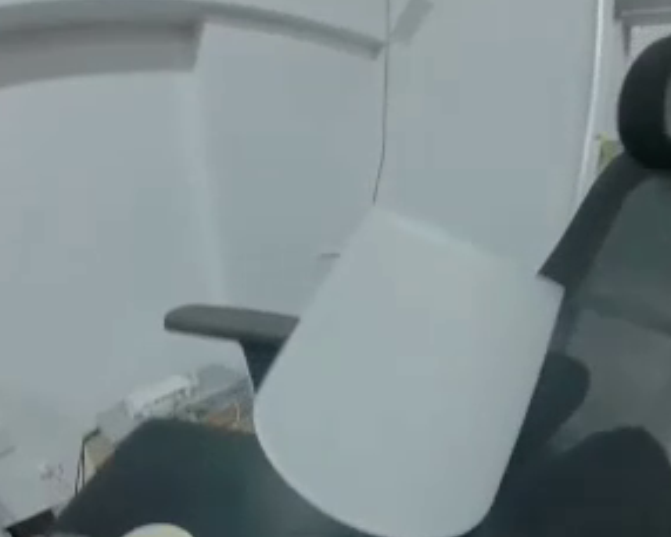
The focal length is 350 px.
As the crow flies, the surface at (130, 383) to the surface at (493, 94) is 1432 mm.
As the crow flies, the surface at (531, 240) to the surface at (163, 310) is 1154 mm.
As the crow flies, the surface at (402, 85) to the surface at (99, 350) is 1317 mm.
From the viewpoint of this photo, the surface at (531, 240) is 1010 mm away.
